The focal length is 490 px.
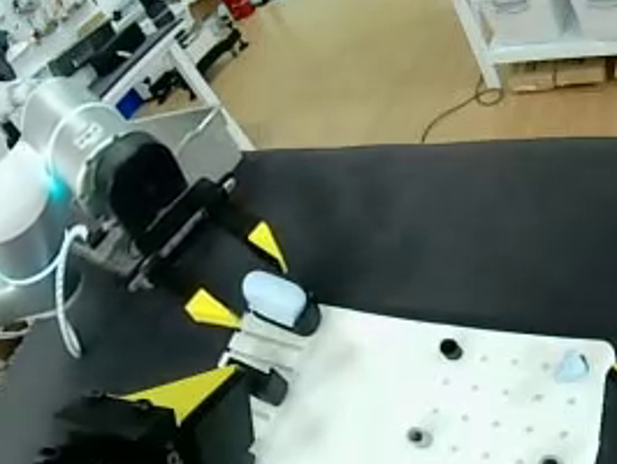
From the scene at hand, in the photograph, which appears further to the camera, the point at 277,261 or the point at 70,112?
the point at 70,112

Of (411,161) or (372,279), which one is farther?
(411,161)

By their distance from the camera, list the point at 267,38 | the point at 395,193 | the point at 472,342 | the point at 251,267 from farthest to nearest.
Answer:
the point at 267,38 → the point at 251,267 → the point at 395,193 → the point at 472,342

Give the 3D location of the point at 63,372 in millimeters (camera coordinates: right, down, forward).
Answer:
(-335, 183, 578)

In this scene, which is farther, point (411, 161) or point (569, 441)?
point (411, 161)

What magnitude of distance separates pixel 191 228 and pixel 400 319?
19.4cm

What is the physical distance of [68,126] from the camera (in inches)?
17.19

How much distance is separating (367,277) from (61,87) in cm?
39.2

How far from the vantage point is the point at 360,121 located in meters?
2.06

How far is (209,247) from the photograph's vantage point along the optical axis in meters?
0.55

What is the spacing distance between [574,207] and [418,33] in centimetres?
226.7

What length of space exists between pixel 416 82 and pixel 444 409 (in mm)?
1940

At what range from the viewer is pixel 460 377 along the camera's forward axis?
280 millimetres

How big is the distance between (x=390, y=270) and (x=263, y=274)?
9.9 centimetres

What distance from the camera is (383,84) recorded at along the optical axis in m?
2.15

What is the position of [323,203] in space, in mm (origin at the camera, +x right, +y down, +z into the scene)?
(15, -28, 482)

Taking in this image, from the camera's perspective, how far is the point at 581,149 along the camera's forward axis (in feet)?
1.12

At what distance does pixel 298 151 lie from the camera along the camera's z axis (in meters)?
0.58

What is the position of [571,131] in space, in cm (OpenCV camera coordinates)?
(81.5, -31.9, 135.9)

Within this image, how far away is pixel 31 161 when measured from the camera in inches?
17.16

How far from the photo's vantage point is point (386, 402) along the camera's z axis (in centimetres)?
29.9

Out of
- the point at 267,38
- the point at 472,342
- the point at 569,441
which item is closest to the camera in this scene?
the point at 569,441

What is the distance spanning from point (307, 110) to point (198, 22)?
2.05 meters
